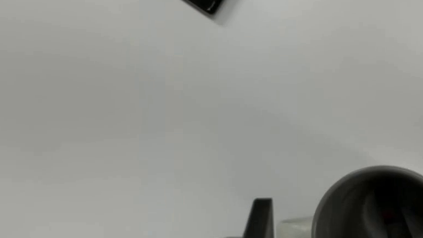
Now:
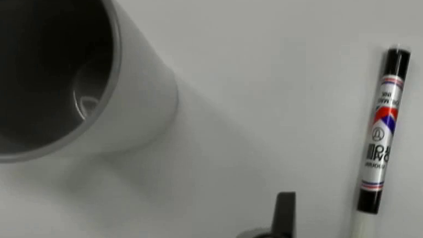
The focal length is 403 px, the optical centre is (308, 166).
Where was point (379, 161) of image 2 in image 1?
out of view
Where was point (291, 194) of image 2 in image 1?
on the gripper
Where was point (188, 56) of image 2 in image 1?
out of view
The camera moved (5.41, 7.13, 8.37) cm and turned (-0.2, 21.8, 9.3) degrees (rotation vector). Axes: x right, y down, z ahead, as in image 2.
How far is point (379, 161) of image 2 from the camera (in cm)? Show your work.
Match in image 1: out of view, so can't triangulate
Estimated depth ≈ 28.1 cm
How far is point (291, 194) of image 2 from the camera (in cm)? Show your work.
Match in image 1: it moves with the camera, so can't triangulate
Estimated depth ≈ 15.5 cm
